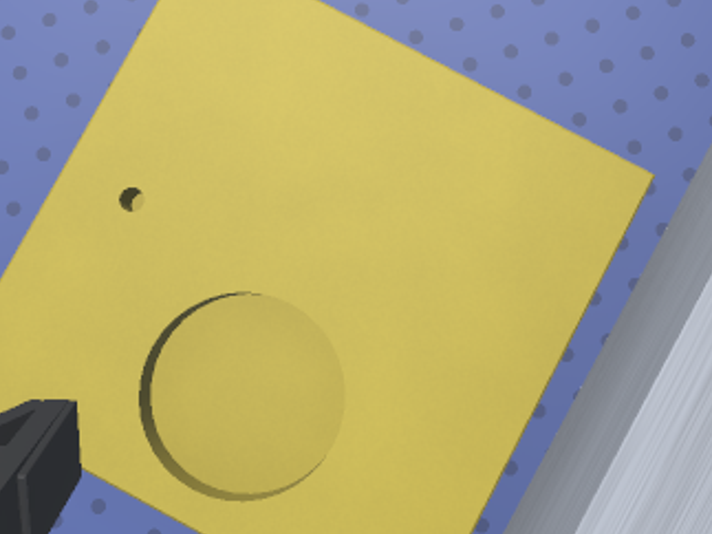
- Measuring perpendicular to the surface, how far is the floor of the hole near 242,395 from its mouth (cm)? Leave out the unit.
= 1.0
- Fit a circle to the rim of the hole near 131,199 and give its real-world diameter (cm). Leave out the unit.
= 0.5
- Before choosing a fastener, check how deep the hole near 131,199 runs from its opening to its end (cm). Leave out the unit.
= 0.9
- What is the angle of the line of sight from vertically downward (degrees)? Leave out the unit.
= 4
